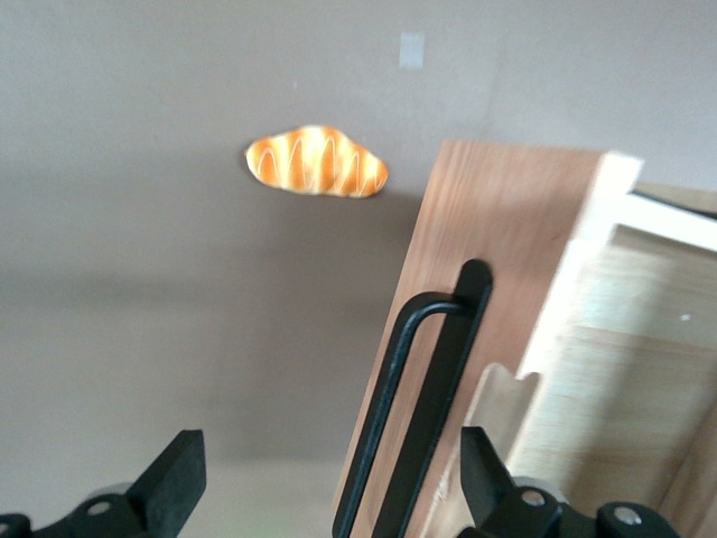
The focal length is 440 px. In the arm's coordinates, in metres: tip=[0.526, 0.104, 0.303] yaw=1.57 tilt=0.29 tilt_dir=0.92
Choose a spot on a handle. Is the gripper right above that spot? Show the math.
Handle: at (433, 392)
Going straight down, the gripper lands at: (278, 230)
Error right in the image ≈ 0.059 m
Error up in the image ≈ -0.028 m
Image right, in the arm's axes = (cos(yaw), sin(yaw)) = (cos(1.57), sin(1.57)) = (0.001, 1.000)
Image up, in the arm's axes = (-sin(yaw), cos(yaw)) = (-1.000, 0.001)
Move = error right × image right + error up × image up = 0.059 × (0.001, 1.000) + (-0.028) × (-1.000, 0.001) = (0.028, 0.059) m
New position = tip + move = (0.526, 0.104) + (0.028, 0.059) = (0.554, 0.163) m
Distance to move = √(0.028² + 0.059²) = 0.065 m
Lined up (within 0.02 m)? 0.065 ≥ 0.02, so no
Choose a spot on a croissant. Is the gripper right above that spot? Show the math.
Croissant: at (317, 164)
Going straight down, the gripper lands at: (278, 230)
Error right in the image ≈ 0.038 m
Error up in the image ≈ 0.067 m
Image right, in the arm's axes = (cos(yaw), sin(yaw)) = (cos(1.57), sin(1.57)) = (0.001, 1.000)
Image up, in the arm's axes = (-sin(yaw), cos(yaw)) = (-1.000, 0.001)
Move = error right × image right + error up × image up = 0.038 × (0.001, 1.000) + 0.067 × (-1.000, 0.001) = (-0.067, 0.038) m
New position = tip + move = (0.526, 0.104) + (-0.067, 0.038) = (0.459, 0.142) m
Distance to move = √((-0.067)² + 0.038²) = 0.077 m
Lined up (within 0.02 m)? 0.077 ≥ 0.02, so no
